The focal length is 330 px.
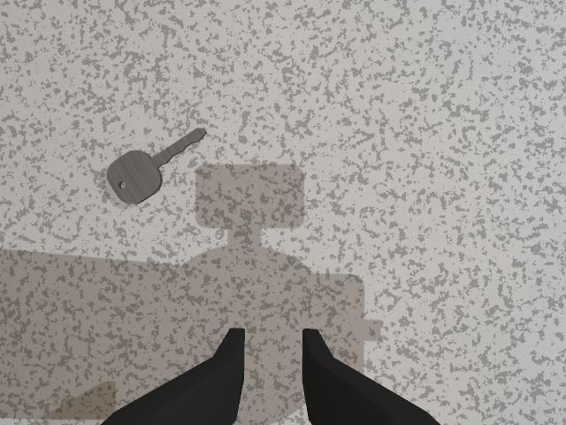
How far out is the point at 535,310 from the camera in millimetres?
177

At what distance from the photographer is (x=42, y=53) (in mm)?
183

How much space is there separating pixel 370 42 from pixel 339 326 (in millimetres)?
155

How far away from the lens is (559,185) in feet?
0.579

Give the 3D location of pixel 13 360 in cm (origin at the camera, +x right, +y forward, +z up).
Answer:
(-15.0, 18.4, -8.3)

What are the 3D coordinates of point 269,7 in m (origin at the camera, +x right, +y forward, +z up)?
(-0.007, 0.180, 0.112)

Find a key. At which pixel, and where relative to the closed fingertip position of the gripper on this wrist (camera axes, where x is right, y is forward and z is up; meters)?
[145,170], offset (-0.070, 0.042, 0.081)

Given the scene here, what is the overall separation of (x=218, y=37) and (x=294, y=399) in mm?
202

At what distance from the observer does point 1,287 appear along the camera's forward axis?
0.604 ft

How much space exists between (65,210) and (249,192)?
10.3 centimetres

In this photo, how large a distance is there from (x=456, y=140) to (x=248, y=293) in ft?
0.460

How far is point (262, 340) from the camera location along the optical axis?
181 millimetres

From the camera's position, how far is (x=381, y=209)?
7.04 inches

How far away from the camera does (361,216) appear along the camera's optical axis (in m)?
0.179

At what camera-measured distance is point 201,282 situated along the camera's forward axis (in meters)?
0.181
